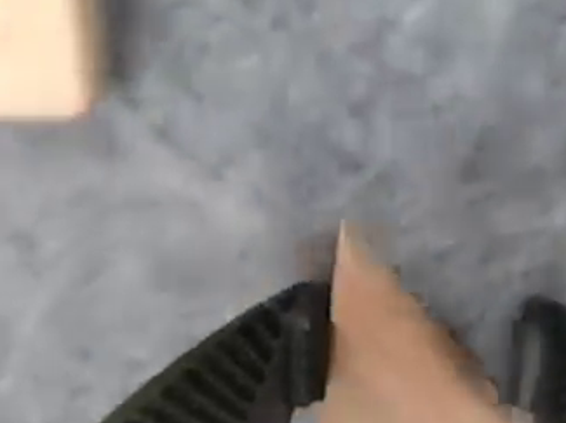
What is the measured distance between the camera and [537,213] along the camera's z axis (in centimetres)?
10.8

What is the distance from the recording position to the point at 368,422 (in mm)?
120

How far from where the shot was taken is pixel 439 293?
0.380 feet

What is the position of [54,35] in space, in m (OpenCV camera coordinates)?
(-0.027, -0.021, 0.098)

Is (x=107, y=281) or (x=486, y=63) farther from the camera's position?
(x=107, y=281)

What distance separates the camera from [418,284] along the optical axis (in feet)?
0.38

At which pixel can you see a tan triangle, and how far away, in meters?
(397, 375), 0.116 meters

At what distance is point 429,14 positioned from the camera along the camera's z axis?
0.10 metres

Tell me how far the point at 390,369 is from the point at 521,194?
3.3cm

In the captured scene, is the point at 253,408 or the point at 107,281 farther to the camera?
the point at 107,281

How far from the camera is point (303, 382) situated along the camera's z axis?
113 mm

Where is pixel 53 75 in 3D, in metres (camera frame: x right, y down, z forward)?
(-0.028, -0.017, 0.101)

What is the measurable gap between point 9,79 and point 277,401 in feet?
0.17

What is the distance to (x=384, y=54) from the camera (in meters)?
0.10

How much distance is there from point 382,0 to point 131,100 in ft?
0.12

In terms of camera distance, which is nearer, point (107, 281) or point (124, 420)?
point (124, 420)

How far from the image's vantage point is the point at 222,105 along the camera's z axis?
0.352 ft

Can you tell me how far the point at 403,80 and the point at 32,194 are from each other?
0.183ft
